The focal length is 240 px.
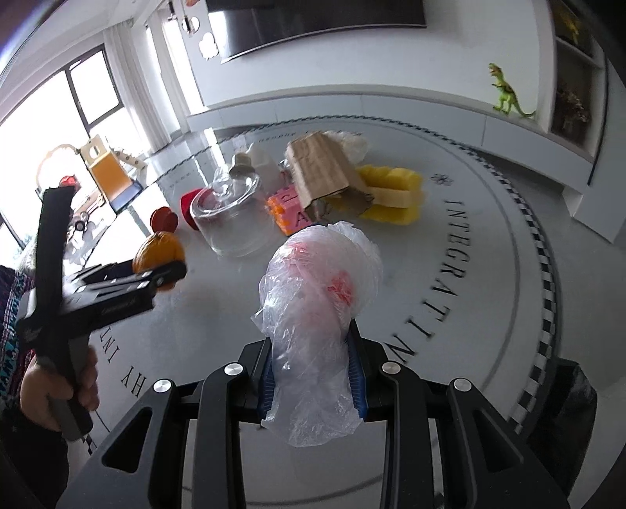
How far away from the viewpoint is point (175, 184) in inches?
17.08

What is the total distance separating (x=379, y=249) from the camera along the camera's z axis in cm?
22.0

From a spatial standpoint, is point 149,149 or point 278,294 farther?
point 149,149

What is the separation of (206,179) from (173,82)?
136.74 inches

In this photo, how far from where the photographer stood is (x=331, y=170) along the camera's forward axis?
189 mm

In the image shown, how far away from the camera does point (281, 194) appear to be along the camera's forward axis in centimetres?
24.0

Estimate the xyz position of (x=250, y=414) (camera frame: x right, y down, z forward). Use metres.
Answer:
(-0.019, 0.047, 0.063)

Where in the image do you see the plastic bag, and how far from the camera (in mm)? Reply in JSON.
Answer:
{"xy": [317, 298], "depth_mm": 99}

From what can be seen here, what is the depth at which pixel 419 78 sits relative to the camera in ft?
3.144

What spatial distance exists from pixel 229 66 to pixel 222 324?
7.695ft

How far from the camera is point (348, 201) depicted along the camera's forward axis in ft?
0.634

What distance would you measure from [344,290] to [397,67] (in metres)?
1.509

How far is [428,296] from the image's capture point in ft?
0.585

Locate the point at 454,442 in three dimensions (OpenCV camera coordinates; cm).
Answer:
(4.2, 5.3, 4.7)

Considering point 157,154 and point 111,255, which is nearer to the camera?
point 111,255

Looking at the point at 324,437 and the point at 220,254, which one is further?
the point at 220,254

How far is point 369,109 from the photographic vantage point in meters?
1.056

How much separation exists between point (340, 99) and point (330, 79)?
1.215 ft
